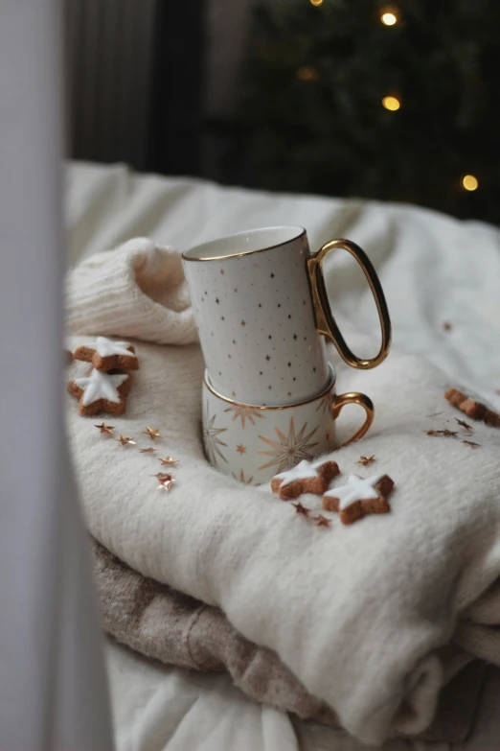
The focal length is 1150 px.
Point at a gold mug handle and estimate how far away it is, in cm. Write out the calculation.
Pixel: (326, 309)
Edge pixels: (327, 243), (368, 368)
Apparent span = sqrt((368 - 327)^2 + (368 - 243)^2) = 132 px
Physical span ≈ 8.8 cm
Depth = focal length * physical span / apparent span = 1150 * 8.8 / 132 = 76.7 cm
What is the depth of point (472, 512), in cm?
67.8
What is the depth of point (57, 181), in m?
0.53
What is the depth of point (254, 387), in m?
0.76
